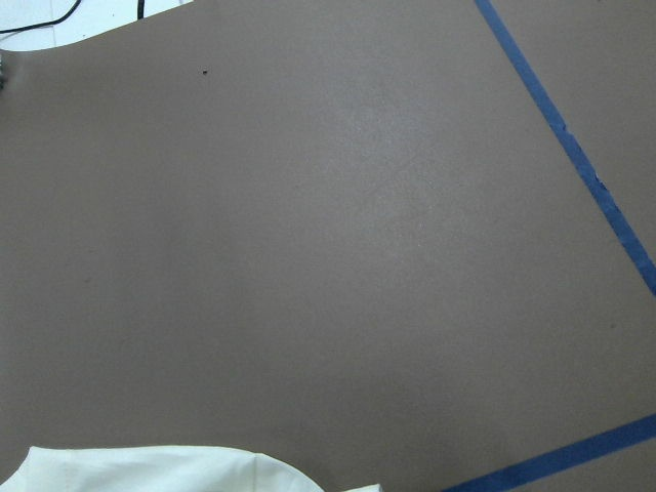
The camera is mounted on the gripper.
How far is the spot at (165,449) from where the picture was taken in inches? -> 10
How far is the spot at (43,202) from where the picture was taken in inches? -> 13
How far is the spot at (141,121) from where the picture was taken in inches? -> 14
